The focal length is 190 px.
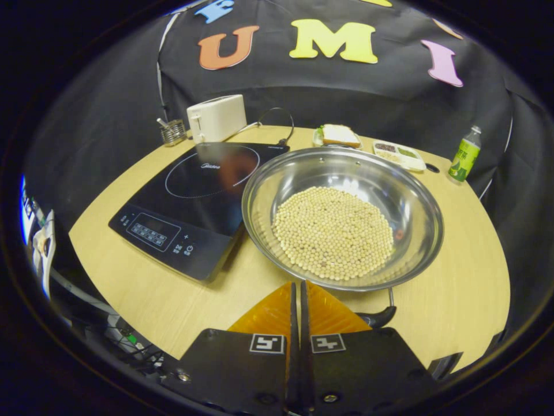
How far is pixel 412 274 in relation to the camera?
0.143 meters

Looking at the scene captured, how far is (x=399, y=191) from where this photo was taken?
10.65 inches

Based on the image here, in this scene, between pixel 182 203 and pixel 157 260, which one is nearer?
pixel 157 260

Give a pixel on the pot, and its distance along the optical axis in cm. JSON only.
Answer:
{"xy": [341, 216], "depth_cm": 27.8}

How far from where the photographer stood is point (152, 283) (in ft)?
0.696

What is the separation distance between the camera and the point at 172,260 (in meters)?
0.194

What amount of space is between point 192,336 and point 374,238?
29.6 centimetres

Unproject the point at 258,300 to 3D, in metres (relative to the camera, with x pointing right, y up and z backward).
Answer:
(-0.025, -0.128, -0.203)

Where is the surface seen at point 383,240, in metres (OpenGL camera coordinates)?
(0.156, -0.055, -0.238)

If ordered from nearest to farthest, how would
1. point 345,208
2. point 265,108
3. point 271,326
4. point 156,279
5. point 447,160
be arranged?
point 271,326 → point 156,279 → point 345,208 → point 447,160 → point 265,108

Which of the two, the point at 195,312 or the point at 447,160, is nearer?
the point at 195,312

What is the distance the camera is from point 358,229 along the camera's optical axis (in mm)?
259

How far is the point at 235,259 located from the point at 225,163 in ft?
0.711

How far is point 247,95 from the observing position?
0.693m

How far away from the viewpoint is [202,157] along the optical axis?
387 mm

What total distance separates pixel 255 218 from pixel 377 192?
0.720ft

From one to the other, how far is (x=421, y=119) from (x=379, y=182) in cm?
61.5

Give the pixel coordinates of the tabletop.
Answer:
[461, 300]

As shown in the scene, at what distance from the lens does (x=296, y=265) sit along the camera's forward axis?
22.0cm
